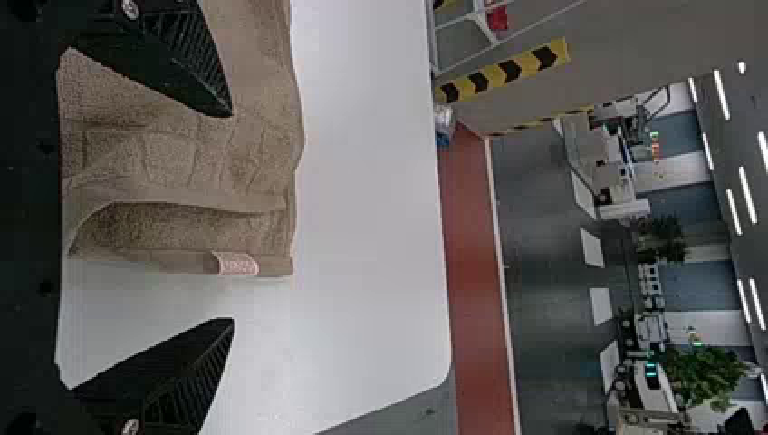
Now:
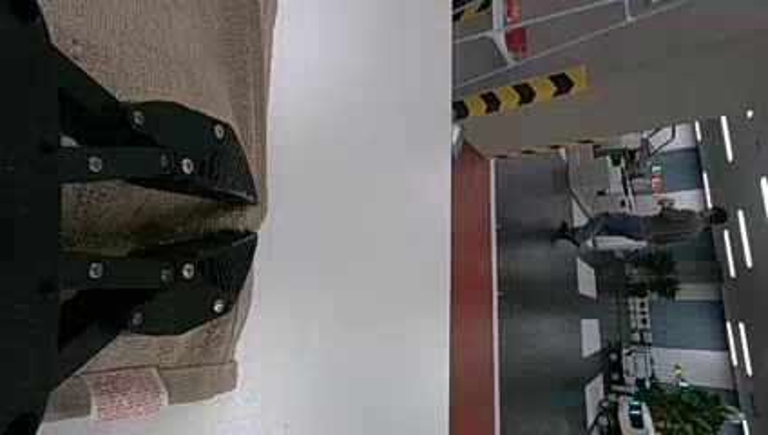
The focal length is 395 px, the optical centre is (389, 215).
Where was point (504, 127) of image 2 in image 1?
[495, 105]
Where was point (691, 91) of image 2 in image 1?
[670, 52]
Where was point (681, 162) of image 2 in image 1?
[679, 125]
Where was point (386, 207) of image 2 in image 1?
[384, 163]
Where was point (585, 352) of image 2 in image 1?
[597, 320]
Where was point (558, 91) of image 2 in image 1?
[543, 65]
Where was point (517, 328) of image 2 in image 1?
[525, 300]
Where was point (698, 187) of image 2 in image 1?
[698, 149]
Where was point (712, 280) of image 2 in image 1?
[720, 239]
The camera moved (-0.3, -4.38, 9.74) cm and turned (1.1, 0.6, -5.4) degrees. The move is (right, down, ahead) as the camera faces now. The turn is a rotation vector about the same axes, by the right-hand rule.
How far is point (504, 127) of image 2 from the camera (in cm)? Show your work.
In image 1: (495, 105)
Lens distortion: small
Corrected for the turn = (495, 105) rotated by (-1.1, -0.6, 5.4) degrees = (500, 124)
Disparity in x = 500 − 504 = -4 px, too small to triangulate
Depth by eye ≈ 244.5 cm
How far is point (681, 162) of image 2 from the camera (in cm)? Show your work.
In image 1: (679, 125)
Lens distortion: small
Corrected for the turn = (679, 125) rotated by (-1.1, -0.6, 5.4) degrees = (678, 161)
Disparity in x = 678 − 681 = -3 px, too small to triangulate
Depth by eye ≈ 1250.7 cm
